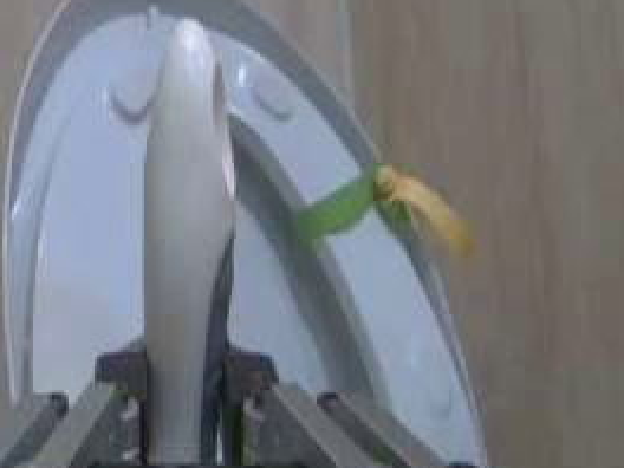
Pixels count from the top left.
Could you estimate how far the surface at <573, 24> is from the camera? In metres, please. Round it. 0.93 metres
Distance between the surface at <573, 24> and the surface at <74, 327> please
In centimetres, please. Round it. 68 centimetres
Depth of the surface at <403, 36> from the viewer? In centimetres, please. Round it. 110 centimetres
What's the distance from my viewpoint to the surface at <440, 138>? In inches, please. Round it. 42 inches
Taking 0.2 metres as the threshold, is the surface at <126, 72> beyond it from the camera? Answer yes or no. yes
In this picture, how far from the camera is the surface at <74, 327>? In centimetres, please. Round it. 46 centimetres
